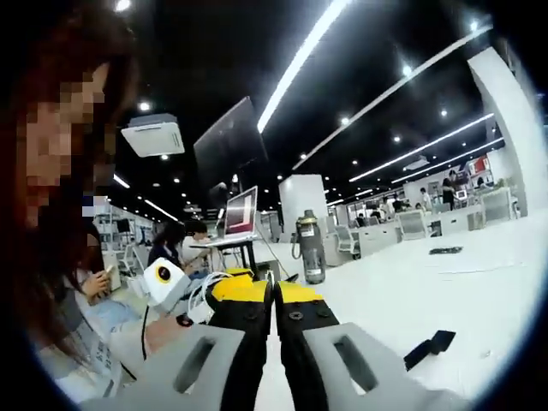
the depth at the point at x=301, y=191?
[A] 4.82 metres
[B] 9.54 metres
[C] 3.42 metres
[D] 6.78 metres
A
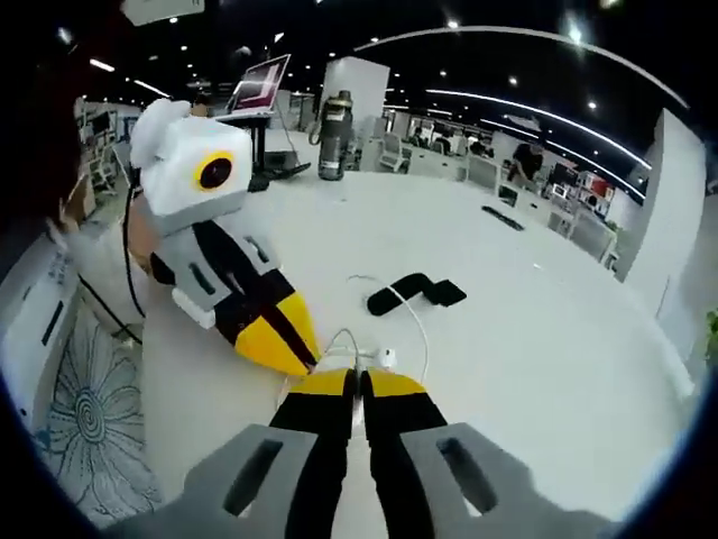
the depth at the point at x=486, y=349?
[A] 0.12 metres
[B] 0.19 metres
B
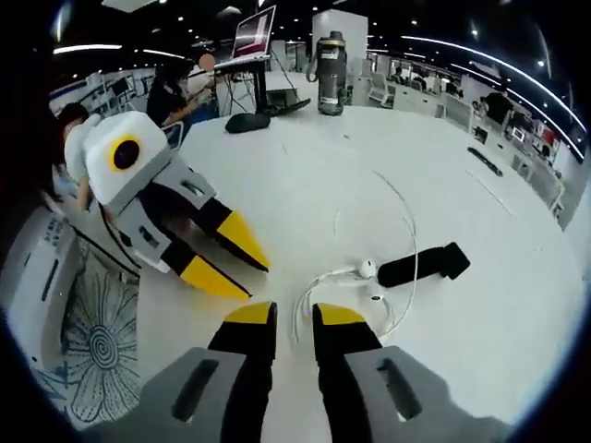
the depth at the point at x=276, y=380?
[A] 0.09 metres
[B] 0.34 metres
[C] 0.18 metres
A
